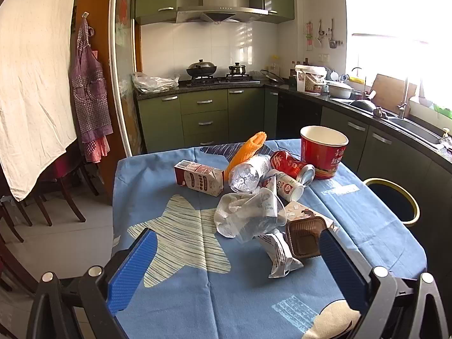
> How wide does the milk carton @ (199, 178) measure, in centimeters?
6.4 centimeters
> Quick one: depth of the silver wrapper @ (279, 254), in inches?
10.1 inches
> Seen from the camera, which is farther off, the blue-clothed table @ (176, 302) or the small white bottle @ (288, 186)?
The small white bottle
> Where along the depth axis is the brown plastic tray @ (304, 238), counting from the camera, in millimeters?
300 millimeters
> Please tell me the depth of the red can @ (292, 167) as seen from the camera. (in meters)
0.437 meters
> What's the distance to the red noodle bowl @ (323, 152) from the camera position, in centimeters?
43.7 centimeters
